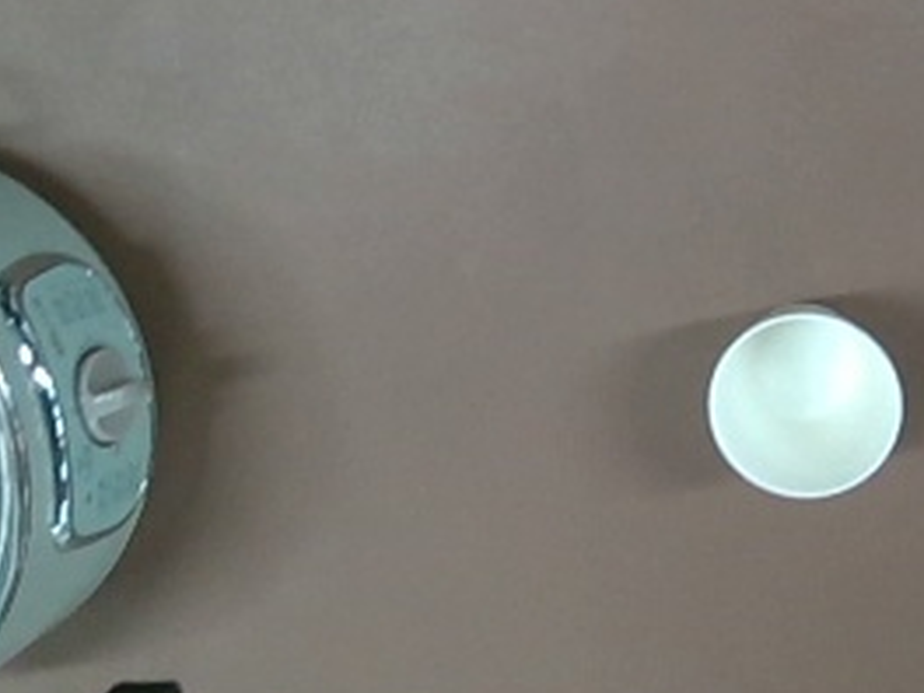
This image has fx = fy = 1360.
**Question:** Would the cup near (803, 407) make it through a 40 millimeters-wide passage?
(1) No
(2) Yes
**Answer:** 1

